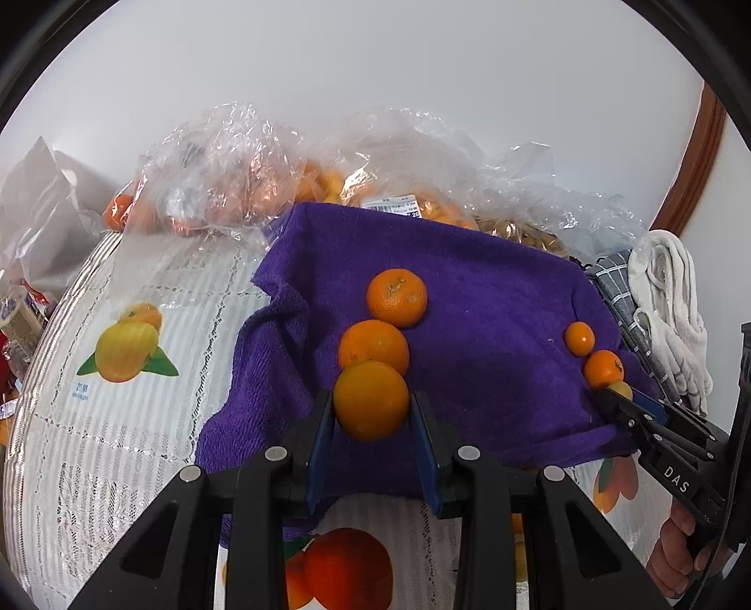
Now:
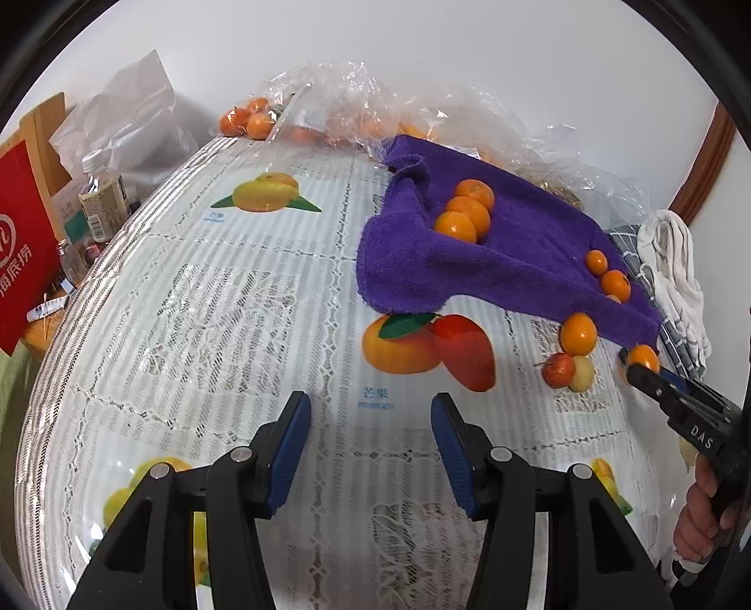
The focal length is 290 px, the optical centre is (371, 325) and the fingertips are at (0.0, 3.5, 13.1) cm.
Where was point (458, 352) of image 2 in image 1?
[337, 584]
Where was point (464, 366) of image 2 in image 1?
[345, 598]
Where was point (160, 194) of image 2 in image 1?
[44, 342]
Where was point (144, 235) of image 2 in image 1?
[31, 416]
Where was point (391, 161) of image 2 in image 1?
[258, 281]
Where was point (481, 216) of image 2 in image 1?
[389, 359]
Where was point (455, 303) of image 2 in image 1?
[342, 509]
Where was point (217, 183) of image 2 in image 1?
[84, 331]
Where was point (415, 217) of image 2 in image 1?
[245, 433]
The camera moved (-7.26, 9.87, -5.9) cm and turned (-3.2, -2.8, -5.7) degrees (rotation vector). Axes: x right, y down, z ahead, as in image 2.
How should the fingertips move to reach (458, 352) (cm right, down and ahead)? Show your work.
Match in image 1: (337, 584)
Lens distortion: too large to triangulate
Estimated depth ~ 16.3 cm
Right of the camera ~ 5.1 cm
Down from the camera ~ 1.6 cm
Offset = (right, down, depth) - fingertips = (5.1, 1.6, 16.3) - (0.0, 3.5, 13.1) = (5.1, -1.9, 3.2) cm
If I closed now, would that point be between the fingertips? no
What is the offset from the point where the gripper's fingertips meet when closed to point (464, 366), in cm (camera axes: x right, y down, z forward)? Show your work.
Match in image 1: (345, 598)
Lens distortion: too large to triangulate
Estimated depth ~ 15.8 cm
Right of the camera ~ 5.3 cm
Down from the camera ~ 2.3 cm
Offset = (right, down, depth) - fingertips = (5.3, 2.3, 15.8) - (0.0, 3.5, 13.1) = (5.3, -1.2, 2.7) cm
If I closed now, would that point be between the fingertips? no
